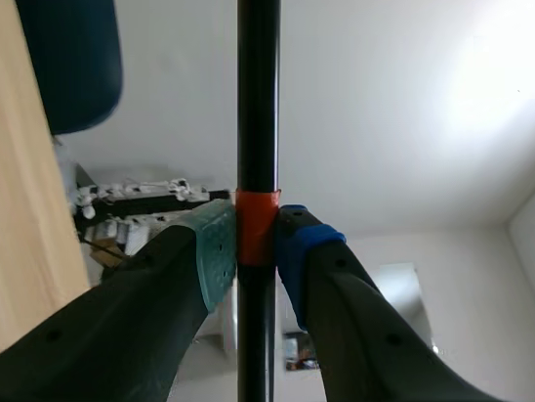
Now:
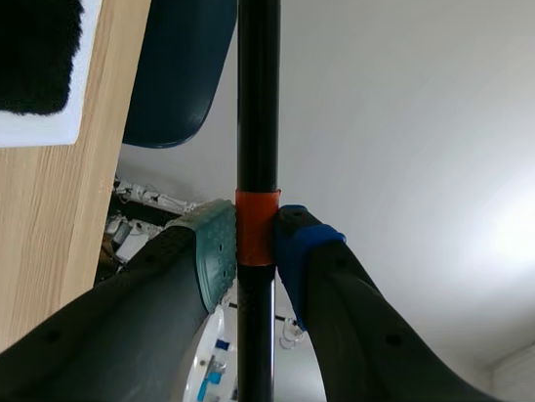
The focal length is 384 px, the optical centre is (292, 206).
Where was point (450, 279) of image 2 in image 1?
[438, 158]
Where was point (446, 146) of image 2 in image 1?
[386, 29]
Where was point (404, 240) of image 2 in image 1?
[382, 138]
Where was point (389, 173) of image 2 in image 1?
[342, 79]
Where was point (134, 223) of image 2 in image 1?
[129, 220]
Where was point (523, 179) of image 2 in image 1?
[472, 34]
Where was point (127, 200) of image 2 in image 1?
[112, 201]
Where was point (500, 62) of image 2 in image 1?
out of view
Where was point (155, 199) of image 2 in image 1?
[137, 189]
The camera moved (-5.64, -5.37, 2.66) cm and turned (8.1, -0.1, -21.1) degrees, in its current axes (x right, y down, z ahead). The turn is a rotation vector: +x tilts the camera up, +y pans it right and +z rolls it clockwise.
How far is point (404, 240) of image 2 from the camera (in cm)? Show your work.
Same point in image 1: (382, 138)
Lens distortion: small
With the camera's turn undone = (382, 138) rotated by (-8.1, 0.1, 21.1) degrees = (390, 228)
Disparity in x = 390 - 404 = -14 px
Pixels from centre = 390 - 292 = 98 px
Depth = (focal length * move right - pixels from centre * move ahead) / disparity = (384 * (-5.64) - 98 * 2.66) / (-14) = (-2165.76 - 260.68) / (-14) = -2426.44 / (-14) = 173.3 cm
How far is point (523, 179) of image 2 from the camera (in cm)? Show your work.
Same point in image 1: (472, 34)
Lens distortion: small
With the camera's turn undone = (472, 34) rotated by (-8.1, 0.1, 21.1) degrees = (504, 166)
Disparity in x = 504 - 523 = -19 px
Pixels from centre = 504 - 292 = 212 px
Depth = (focal length * move right - pixels from centre * move ahead) / disparity = (384 * (-5.64) - 212 * 2.66) / (-19) = (-2165.76 - 563.92) / (-19) = -2729.68 / (-19) = 143.7 cm
